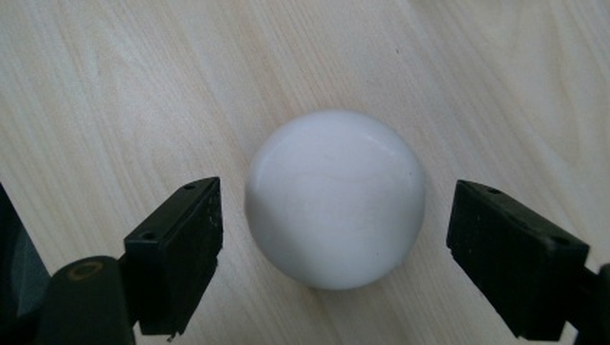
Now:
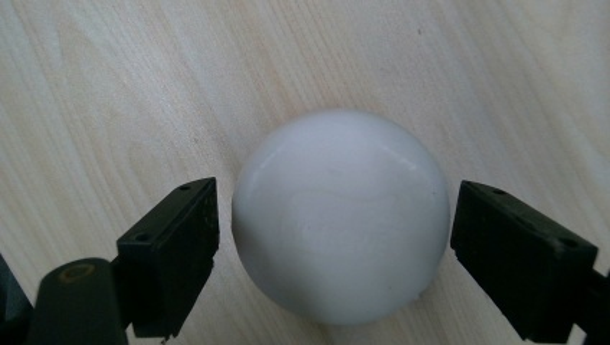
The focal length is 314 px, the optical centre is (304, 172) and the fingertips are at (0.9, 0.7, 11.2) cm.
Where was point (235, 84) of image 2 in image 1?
[244, 95]
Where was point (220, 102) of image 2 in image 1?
[232, 110]
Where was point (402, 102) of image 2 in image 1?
[385, 108]
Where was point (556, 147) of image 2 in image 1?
[516, 144]
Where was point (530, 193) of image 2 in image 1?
[497, 183]
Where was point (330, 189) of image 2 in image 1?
[326, 171]
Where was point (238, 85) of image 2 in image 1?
[247, 96]
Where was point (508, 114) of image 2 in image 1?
[474, 117]
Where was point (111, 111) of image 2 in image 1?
[138, 119]
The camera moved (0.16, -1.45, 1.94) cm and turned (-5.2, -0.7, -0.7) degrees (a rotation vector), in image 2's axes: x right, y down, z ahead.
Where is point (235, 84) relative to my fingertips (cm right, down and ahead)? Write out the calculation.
Same point in image 1: (244, 95)
Lens distortion: small, but the point shifts too little to triangulate reliably
Depth ≈ 12.0 cm
Right of the camera = (x - centre x) · depth / focal length = (235 - 304) · 12.0 / 314 = -2.6 cm
Down from the camera = (y - centre y) · depth / focal length = (84 - 172) · 12.0 / 314 = -3.4 cm
Offset = (right, down, depth) - fingertips = (-2.6, -3.4, 12.0) - (0.9, 0.7, 11.2) = (-3.5, -4.1, 0.8) cm
Between the fingers? no
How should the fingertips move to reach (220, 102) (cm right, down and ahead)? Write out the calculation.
Same point in image 1: (232, 110)
Lens distortion: small
With the camera's turn undone = (232, 110) rotated by (5.2, 0.7, 0.7) degrees = (235, 79)
Parallax in y = 79 - 102 = -23 px
Pixels from centre = 79 - 172 = -93 px
Depth = (focal length · move down - pixels from centre · move ahead) / parallax = (314 · (-1.45) - (-93) · 1.94) / (-23) = (-455.3 - (-180.42)) / (-23) = -274.88 / (-23) = 12.0 cm
Right of the camera = (x - centre x) · depth / focal length = (220 - 304) · 12.0 / 314 = -3.2 cm
Down from the camera = (y - centre y) · depth / focal length = (102 - 172) · 12.0 / 314 = -2.7 cm
Offset = (right, down, depth) - fingertips = (-3.2, -2.7, 12.0) - (0.9, 0.7, 11.2) = (-4.1, -3.4, 0.8) cm
Between the fingers? no
